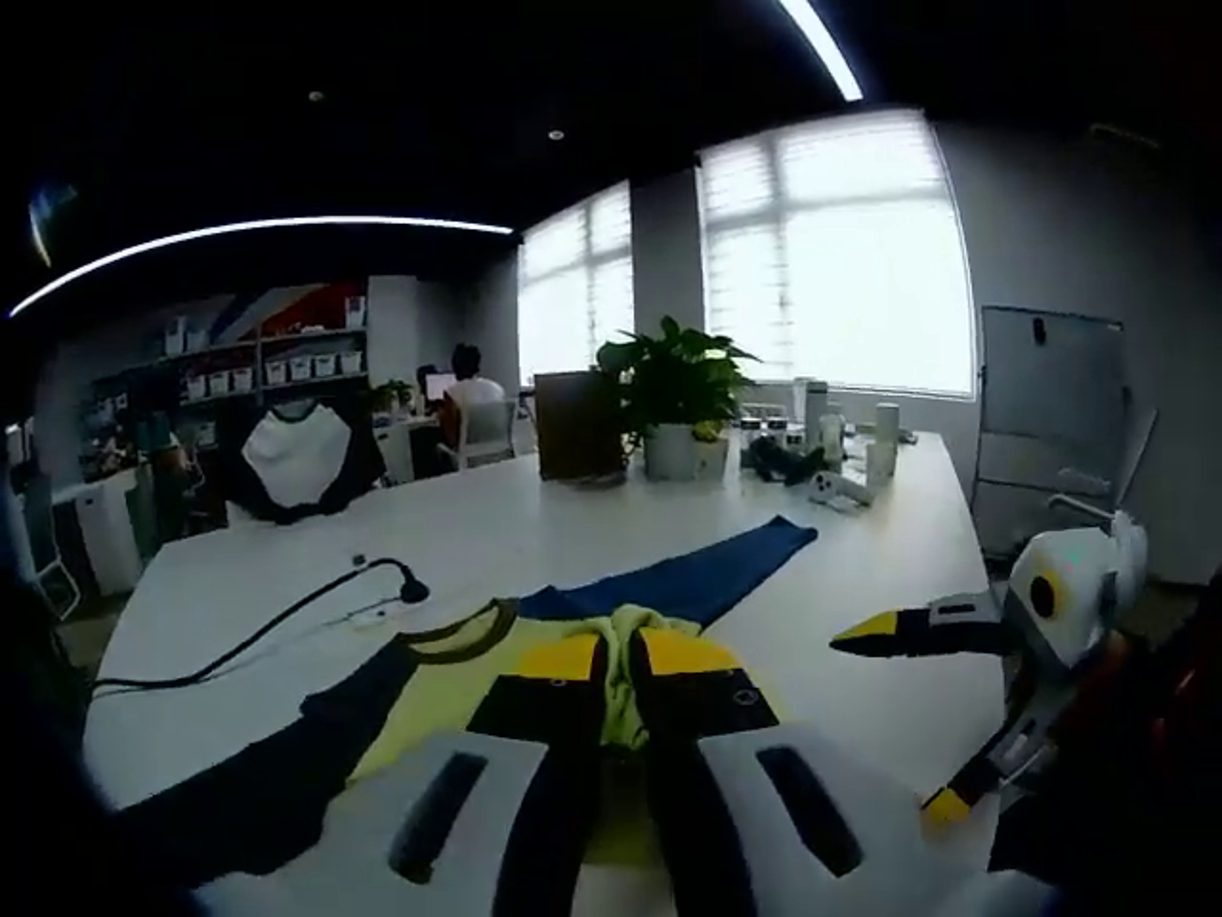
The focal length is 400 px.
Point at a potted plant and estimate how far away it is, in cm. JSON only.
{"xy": [680, 381], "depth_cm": 87.1}
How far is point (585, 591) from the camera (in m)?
0.443
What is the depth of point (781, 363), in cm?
231.4
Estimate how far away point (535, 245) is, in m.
3.803
